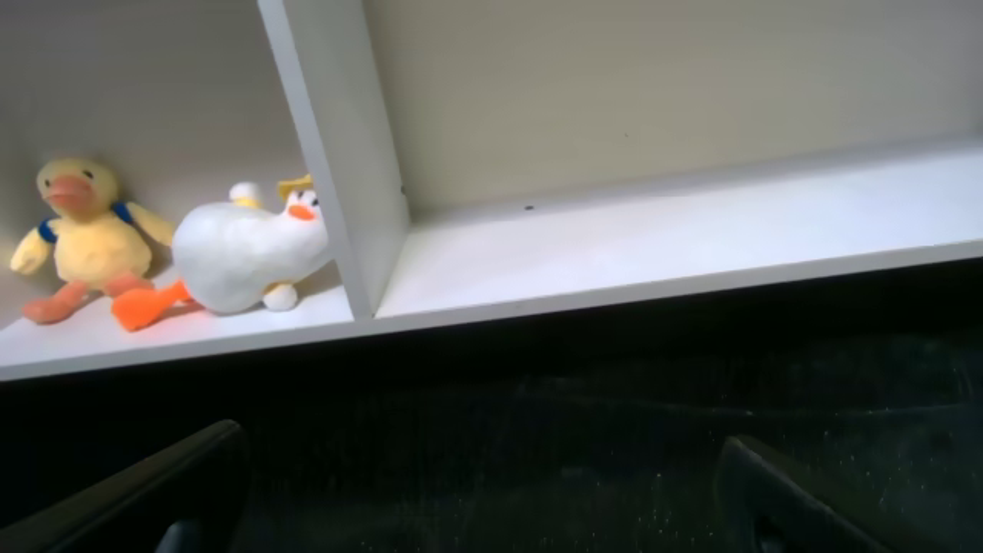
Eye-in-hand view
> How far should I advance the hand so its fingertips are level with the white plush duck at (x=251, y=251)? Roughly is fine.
Roughly 22 centimetres.
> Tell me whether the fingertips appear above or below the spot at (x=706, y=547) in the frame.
The fingertips appear above the spot at (x=706, y=547) in the frame.
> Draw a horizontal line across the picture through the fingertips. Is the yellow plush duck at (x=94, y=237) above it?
Yes.
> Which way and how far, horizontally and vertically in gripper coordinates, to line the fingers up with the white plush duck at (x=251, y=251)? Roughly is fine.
To center the white plush duck at (x=251, y=251) on the tool axis, the gripper moves 16 centimetres to the left and 6 centimetres down.
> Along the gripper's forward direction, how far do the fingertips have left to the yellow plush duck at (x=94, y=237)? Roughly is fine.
About 29 centimetres along the axis.
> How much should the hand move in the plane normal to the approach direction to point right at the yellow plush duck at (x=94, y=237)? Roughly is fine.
Move 32 centimetres to the left and 8 centimetres down.
